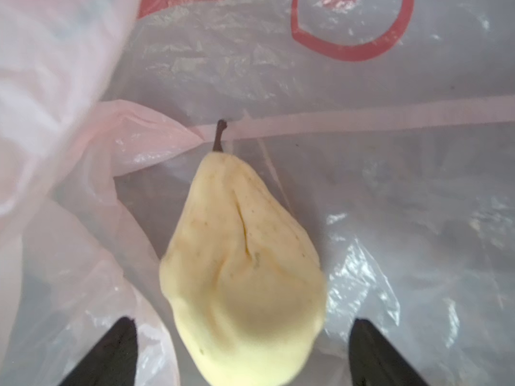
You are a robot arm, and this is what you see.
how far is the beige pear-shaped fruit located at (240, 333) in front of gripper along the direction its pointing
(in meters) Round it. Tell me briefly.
Roughly 0.02 metres.

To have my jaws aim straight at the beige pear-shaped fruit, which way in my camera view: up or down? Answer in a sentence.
Shift down.

